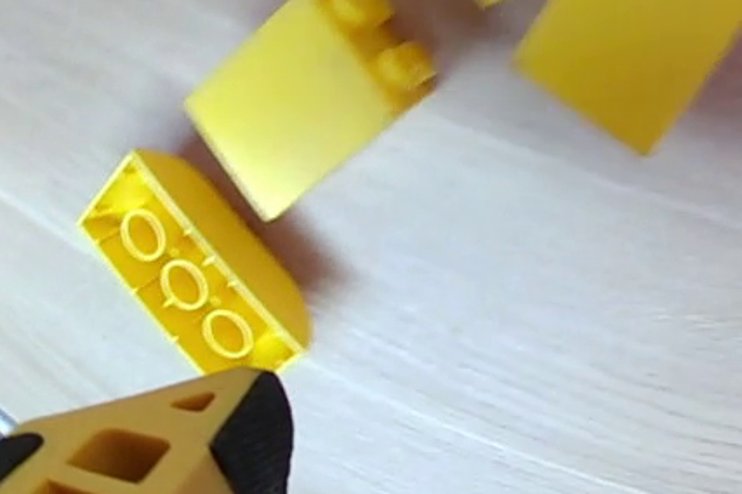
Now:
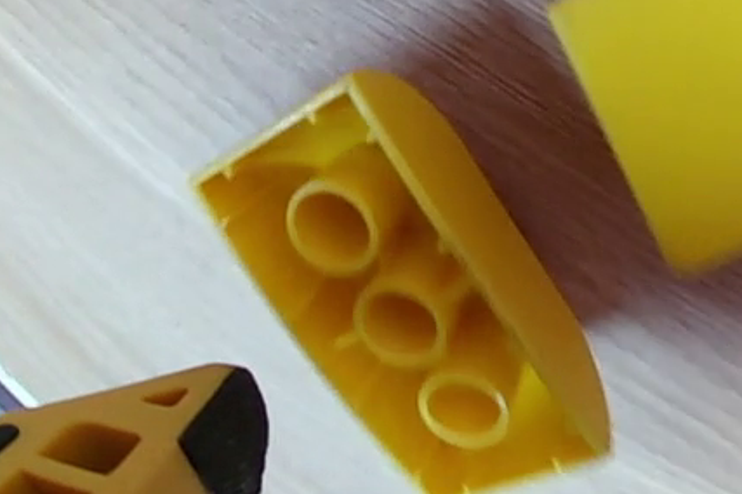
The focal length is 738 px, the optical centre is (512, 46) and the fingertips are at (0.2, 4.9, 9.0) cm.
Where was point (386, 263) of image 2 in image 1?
[171, 251]
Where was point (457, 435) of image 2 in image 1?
[229, 352]
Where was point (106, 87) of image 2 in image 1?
[42, 193]
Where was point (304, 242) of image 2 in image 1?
[133, 246]
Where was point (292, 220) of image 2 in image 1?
[125, 234]
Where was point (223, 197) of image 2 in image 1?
[93, 228]
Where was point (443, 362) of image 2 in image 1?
[211, 306]
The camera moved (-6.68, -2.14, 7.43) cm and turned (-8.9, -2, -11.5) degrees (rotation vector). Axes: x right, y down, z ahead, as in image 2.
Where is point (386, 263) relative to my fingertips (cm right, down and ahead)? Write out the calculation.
In image 1: (171, 251)
Lens distortion: too large to triangulate
Depth by eye ~ 9.4 cm
Right of the camera ~ -1.7 cm
Down from the camera ~ 2.9 cm
Offset = (right, down, depth) - fingertips = (-1.7, 2.9, 9.4) - (0.2, 4.9, 9.0) = (-1.9, -2.0, 0.4) cm
Between the fingers? maybe
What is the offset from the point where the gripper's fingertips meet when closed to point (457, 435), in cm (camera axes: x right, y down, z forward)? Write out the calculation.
In image 1: (229, 352)
Lens distortion: small
Corrected for the turn = (229, 352) rotated by (8.9, 2, 11.5) degrees = (229, 167)
Parallax in y = 167 - 435 = -268 px
Pixels from centre = 167 - 46 = 121 px
Depth = (focal length * move down - pixels from centre * move ahead) / parallax = (738 * (-2.14) - 121 * 7.43) / (-268) = (-1579.32 - 899.03) / (-268) = -2478.35 / (-268) = 9.2 cm
Right of the camera ~ -0.8 cm
Down from the camera ~ 5.5 cm
Offset = (right, down, depth) - fingertips = (-0.8, 5.5, 9.2) - (0.2, 4.9, 9.0) = (-1.0, 0.6, 0.2) cm
Between the fingers? yes
